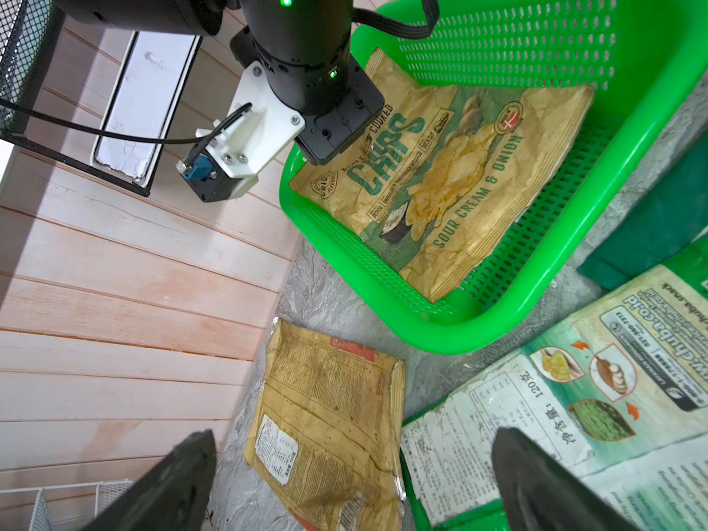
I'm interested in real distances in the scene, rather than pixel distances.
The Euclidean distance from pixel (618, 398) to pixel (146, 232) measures 54.6 centimeters.
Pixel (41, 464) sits 41.7 centimeters from the camera.
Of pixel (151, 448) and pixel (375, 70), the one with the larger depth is pixel (151, 448).
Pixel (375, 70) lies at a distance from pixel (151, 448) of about 64.0 centimeters.
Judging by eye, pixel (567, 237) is 15.7 centimeters from the camera.
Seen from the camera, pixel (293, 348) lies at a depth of 44.2 centimeters.
